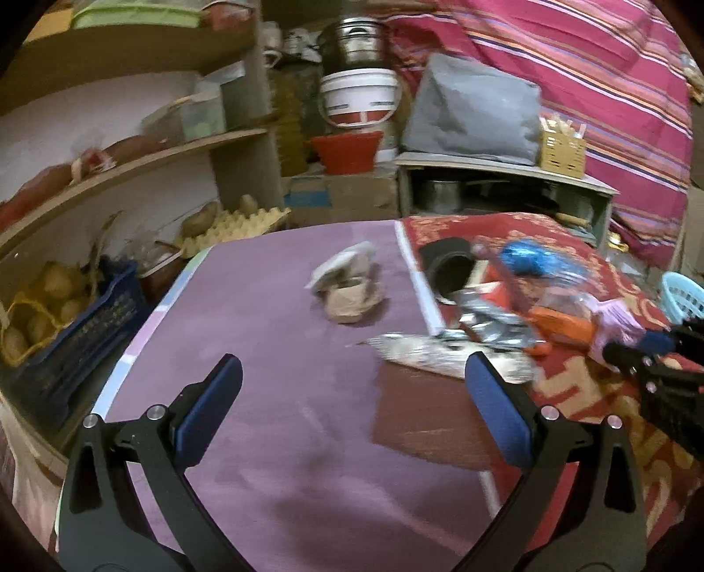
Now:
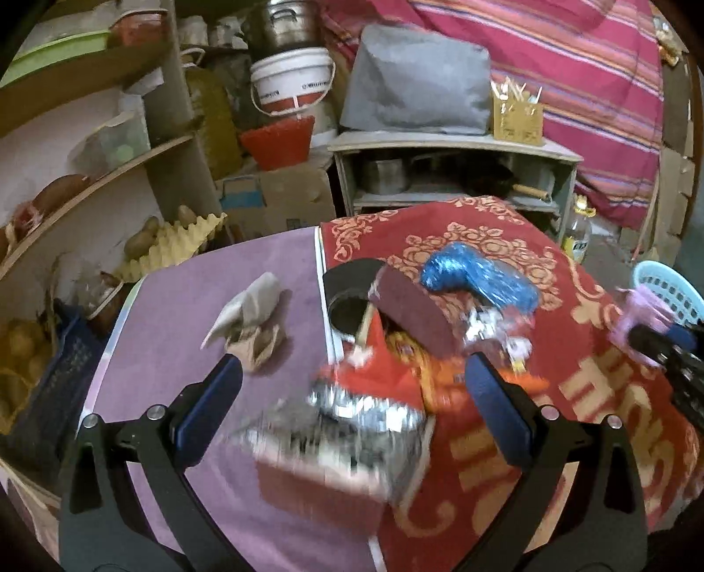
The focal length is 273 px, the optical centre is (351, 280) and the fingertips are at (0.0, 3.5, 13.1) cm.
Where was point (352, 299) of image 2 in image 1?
[458, 260]
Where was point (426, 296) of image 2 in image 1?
[507, 272]
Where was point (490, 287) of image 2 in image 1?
[555, 270]
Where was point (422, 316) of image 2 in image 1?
[509, 284]
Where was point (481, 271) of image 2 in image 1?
[548, 258]
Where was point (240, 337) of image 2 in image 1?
[349, 284]
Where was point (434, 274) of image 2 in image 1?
[508, 259]
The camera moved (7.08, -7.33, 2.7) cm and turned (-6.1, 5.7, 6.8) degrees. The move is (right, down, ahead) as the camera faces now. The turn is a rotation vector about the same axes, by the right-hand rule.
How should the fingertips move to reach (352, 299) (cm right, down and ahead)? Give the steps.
Match in image 1: (458, 260)
Lens distortion: small
With the camera's turn undone = (458, 260) rotated by (6.1, -5.7, -6.8) degrees = (424, 221)
Shift in y = 221 − 299 = -78 px
Pixels from centre = 221 − 280 = -59 px
Depth = (focal length × move down − pixels from centre × move ahead) / shift = (273 × (-7.33) − (-59) × 2.7) / (-78) = (-2001.09 − (-159.3)) / (-78) = -1841.79 / (-78) = 23.6 cm
Right of the camera = (x − centre x) × depth / focal length = (352 − 351) × 23.6 / 273 = 0.1 cm
Down from the camera = (y − centre y) × depth / focal length = (299 − 280) × 23.6 / 273 = 1.6 cm
From the fingertips = (right, down, depth) − fingertips = (0.1, 1.6, 23.6) − (0.0, 3.5, 13.1) = (0.1, -1.9, 10.5) cm
Would closing now pinch that exact spot? no
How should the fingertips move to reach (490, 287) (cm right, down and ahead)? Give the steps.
Match in image 1: (555, 270)
Lens distortion: too large to triangulate
Depth by eye ≈ 24.3 cm
Right of the camera ≈ 13.6 cm
Down from the camera ≈ 0.7 cm
From the fingertips = (right, down, depth) − fingertips = (13.6, 0.7, 24.3) − (0.0, 3.5, 13.1) = (13.6, -2.8, 11.2) cm
Would closing now pinch that exact spot? no
